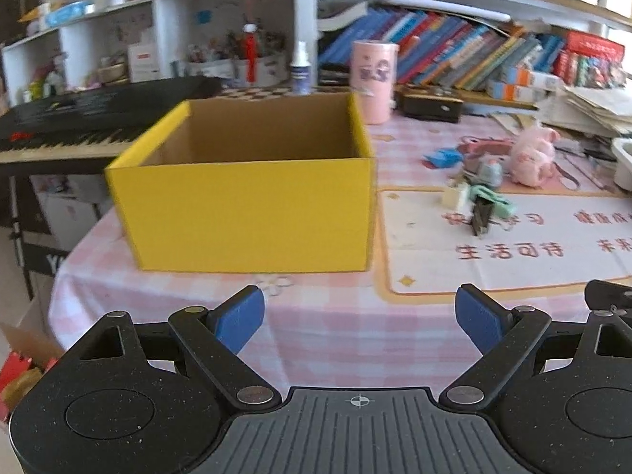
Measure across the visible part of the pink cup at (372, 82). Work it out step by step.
Actual size ≈ 8.3 cm
Opposite edges: (350, 80), (394, 84)
Size in pixels = sqrt((394 - 350)^2 + (84 - 80)^2) = 44 px
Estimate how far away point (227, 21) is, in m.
0.915
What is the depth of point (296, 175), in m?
0.267
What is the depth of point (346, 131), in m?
0.462
